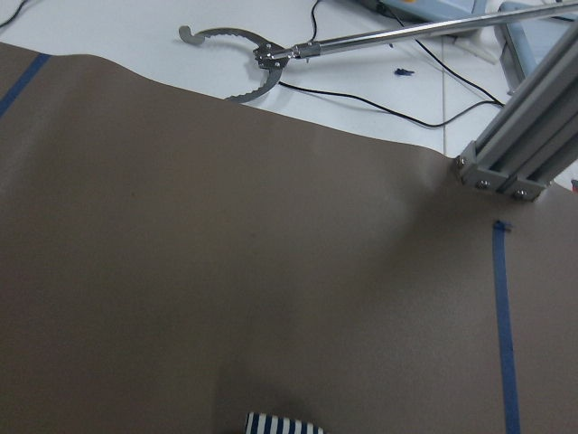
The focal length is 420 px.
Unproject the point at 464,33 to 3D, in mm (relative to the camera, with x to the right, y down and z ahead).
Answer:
(278, -294, 665)

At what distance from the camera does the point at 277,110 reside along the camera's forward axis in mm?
511

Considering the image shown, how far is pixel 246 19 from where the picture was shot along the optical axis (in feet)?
1.941

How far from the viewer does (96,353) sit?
0.791 feet

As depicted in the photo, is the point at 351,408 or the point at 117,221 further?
the point at 117,221

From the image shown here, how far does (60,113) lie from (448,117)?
0.458 m

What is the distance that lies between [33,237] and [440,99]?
0.514 meters

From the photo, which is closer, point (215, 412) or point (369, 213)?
point (215, 412)

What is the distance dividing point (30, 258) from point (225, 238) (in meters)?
0.122

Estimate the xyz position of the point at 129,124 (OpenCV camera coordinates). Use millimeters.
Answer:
(-126, -75, 331)

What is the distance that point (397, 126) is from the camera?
0.536 metres

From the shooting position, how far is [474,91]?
1.968ft

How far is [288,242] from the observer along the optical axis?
0.987 ft

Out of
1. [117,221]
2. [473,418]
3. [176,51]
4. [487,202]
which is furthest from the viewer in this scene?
[176,51]

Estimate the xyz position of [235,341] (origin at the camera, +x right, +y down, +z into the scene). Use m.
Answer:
(-0.033, 0.075, 0.258)

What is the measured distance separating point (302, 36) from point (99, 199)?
0.417m

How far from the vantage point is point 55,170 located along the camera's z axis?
29.9cm

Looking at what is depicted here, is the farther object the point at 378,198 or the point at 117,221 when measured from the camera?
the point at 378,198

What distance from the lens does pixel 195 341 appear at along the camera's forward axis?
0.834ft

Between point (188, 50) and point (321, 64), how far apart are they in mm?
177

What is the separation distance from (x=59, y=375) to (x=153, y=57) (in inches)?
16.05

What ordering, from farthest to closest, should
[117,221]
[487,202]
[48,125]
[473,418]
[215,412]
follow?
[487,202], [48,125], [117,221], [473,418], [215,412]

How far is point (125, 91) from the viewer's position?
13.72 inches
